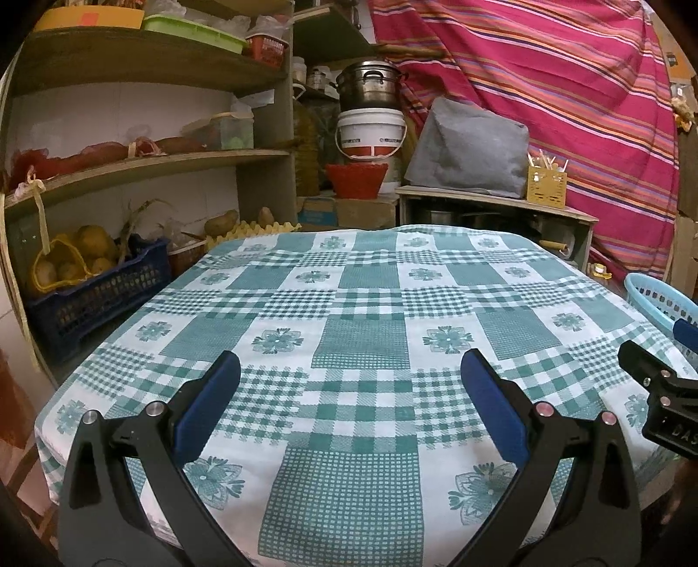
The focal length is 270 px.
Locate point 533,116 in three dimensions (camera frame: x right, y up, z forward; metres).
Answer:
(0.837, 0.728, 0.838)

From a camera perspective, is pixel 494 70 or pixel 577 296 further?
pixel 494 70

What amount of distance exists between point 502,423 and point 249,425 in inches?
6.01

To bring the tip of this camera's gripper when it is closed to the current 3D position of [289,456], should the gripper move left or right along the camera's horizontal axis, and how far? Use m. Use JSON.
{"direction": "left", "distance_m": 0.035}

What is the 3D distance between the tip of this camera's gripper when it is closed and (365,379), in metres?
0.079

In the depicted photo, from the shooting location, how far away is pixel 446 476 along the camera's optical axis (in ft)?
0.370

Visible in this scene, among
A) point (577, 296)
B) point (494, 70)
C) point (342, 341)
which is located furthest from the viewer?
point (494, 70)

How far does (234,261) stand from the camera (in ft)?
1.481

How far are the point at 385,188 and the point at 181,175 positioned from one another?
78.2cm

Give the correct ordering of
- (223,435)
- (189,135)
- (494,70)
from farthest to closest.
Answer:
(494,70), (189,135), (223,435)

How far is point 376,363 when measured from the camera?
0.212 m

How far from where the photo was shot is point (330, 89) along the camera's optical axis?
1103mm

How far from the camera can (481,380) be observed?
3.41 inches

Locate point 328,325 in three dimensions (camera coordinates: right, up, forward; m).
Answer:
(-0.021, -0.048, 0.267)

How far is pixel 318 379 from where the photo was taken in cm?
19.7

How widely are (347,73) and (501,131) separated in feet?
2.204

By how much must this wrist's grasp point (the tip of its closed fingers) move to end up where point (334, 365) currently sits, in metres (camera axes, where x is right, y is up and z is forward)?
(-0.012, -0.037, 0.082)

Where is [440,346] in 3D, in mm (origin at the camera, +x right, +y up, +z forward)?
(83, -62, 229)

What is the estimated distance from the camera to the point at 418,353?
0.222 m

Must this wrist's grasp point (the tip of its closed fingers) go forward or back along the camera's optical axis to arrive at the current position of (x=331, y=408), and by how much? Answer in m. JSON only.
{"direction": "forward", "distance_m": 0.040}

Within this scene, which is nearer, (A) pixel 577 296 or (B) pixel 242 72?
(A) pixel 577 296

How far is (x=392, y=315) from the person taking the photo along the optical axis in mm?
281

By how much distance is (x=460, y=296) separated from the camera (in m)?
0.309

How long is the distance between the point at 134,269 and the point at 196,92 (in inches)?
25.62

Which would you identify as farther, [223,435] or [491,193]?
[491,193]

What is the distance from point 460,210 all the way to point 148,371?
1.082 m

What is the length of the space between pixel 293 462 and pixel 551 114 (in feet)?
4.779
